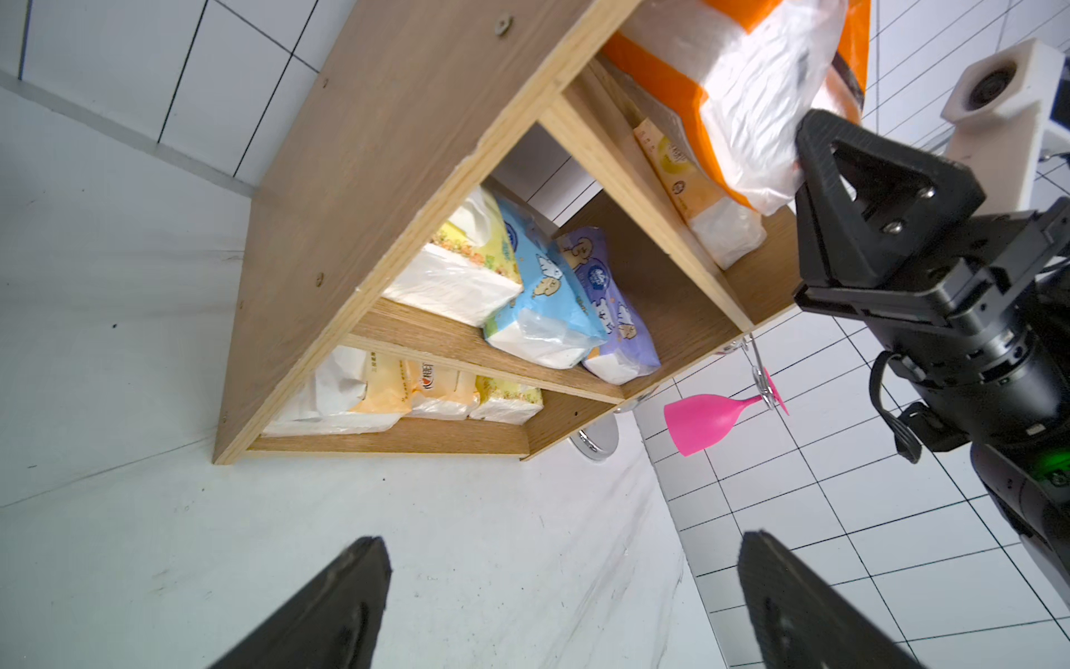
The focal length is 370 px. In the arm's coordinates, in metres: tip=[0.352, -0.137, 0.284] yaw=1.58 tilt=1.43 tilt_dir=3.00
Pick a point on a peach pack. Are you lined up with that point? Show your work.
Peach pack: at (694, 192)
Spot straight below the gripper: below the picture
Offset right in the picture ≈ 0.082 m
Offset up in the picture ≈ 0.265 m
Picture right, in the arm's axes = (cos(yaw), sin(yaw)) = (cos(1.58), sin(1.58)) = (-0.009, 1.000)
Picture up, in the arm's axes = (-sin(yaw), cos(yaw)) = (-1.000, -0.009)
Move = offset right * picture right + offset up * picture up = 0.082 * (-0.009, 1.000) + 0.265 * (-1.000, -0.009) = (-0.266, 0.080) m
Target = tip + move = (0.352, -0.137) + (-0.266, 0.080) = (0.086, -0.057) m
Length of the move = sqrt((-0.266)^2 + 0.080^2) = 0.278 m
Lined up (within 0.02 m)? 0.278 >= 0.02, so no
